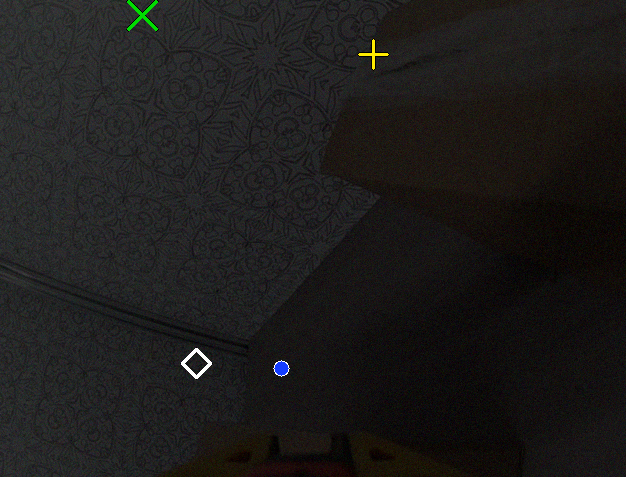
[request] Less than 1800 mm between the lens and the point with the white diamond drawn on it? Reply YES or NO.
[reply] YES
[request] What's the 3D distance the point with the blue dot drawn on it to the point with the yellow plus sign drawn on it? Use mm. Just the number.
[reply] 515
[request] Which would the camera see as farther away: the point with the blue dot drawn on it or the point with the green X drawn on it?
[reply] point with the blue dot drawn on it
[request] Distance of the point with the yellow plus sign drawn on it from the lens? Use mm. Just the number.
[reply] 257
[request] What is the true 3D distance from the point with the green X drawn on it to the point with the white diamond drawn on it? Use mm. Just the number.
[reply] 667
